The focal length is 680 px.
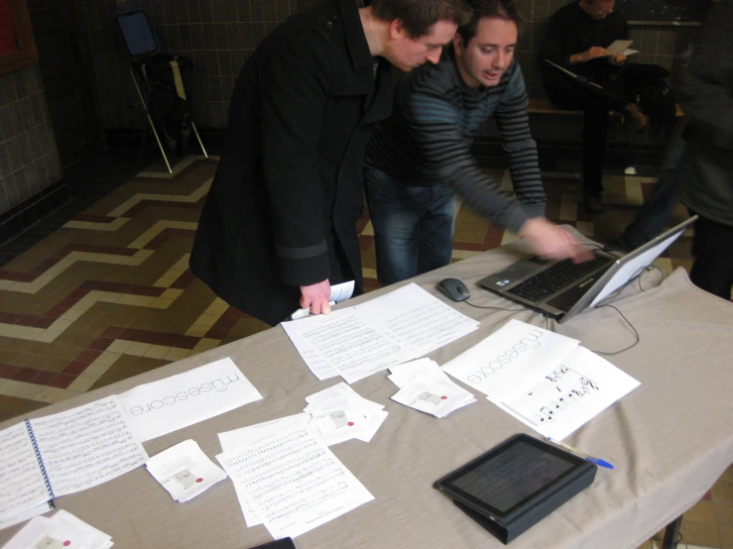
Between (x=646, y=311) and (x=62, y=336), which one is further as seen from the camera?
(x=62, y=336)

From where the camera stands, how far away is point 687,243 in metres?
3.73

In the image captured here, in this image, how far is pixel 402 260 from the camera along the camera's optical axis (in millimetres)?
2277

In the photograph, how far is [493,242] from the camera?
3838mm

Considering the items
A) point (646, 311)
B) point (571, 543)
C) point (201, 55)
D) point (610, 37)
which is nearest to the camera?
point (571, 543)

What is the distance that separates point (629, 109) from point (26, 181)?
12.5 ft

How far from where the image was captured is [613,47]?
13.8 feet

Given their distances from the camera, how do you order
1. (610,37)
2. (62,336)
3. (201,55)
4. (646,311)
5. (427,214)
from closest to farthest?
(646,311) < (427,214) < (62,336) < (610,37) < (201,55)

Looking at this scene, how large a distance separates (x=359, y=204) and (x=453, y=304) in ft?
1.29

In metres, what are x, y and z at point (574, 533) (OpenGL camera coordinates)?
(0.34, -0.42, -1.11)

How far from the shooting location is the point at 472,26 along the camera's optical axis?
5.71 feet

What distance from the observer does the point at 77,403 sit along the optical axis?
1.45m

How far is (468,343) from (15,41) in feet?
12.1

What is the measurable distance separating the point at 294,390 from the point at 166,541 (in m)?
0.43

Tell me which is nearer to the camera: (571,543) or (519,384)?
(571,543)

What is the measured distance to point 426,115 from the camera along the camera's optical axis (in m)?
1.78

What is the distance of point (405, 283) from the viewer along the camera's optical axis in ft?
6.17

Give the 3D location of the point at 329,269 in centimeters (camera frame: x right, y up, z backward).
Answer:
(-9, 1, -174)

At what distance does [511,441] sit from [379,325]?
1.65ft

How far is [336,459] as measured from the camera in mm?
1285

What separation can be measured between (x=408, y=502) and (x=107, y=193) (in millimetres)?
4175

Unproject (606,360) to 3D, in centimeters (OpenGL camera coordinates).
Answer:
(54, -19, -153)

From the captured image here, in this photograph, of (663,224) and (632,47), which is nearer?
(663,224)
